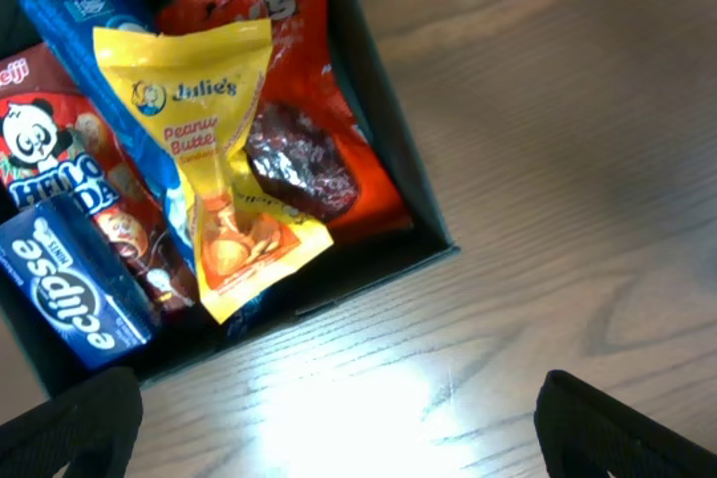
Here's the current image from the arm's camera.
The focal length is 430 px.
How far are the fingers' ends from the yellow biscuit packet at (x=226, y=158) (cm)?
11.4

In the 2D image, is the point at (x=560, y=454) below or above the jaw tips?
below

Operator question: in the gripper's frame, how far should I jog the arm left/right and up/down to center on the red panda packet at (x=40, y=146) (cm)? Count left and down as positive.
[+13.4, -2.4]

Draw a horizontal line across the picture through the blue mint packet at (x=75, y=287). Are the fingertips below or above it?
below

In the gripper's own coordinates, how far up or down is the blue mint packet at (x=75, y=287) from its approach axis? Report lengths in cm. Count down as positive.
+3.0

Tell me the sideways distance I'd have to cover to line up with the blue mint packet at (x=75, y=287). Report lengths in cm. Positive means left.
+11.5

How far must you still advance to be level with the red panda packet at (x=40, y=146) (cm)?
12.3

